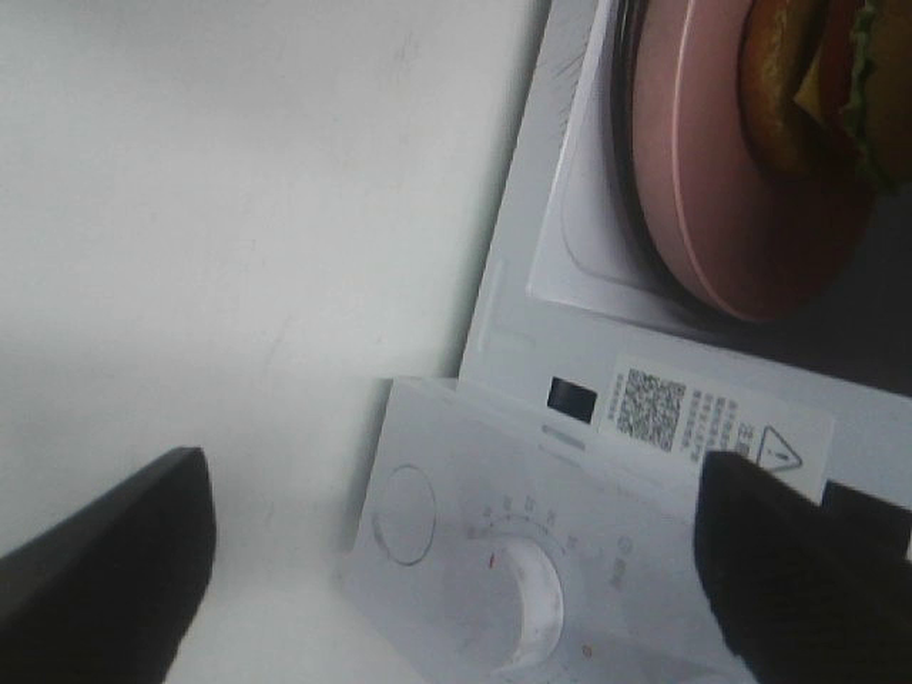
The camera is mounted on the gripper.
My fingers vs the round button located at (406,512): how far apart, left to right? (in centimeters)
The left-right offset of the round button located at (406,512) with respect to the end effector is 1.7 cm to the left.
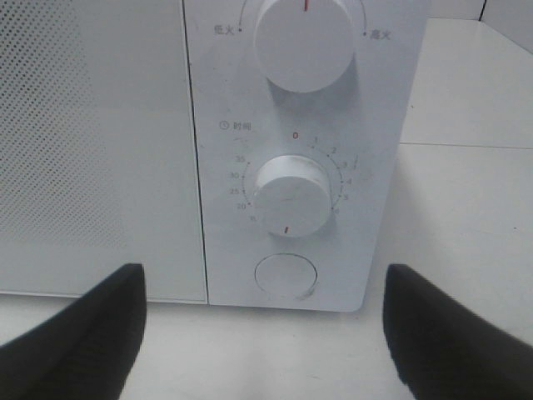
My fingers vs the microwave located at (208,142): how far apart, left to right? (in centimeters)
The left-right offset of the microwave located at (208,142) with respect to the end effector is 2.5 cm to the left.
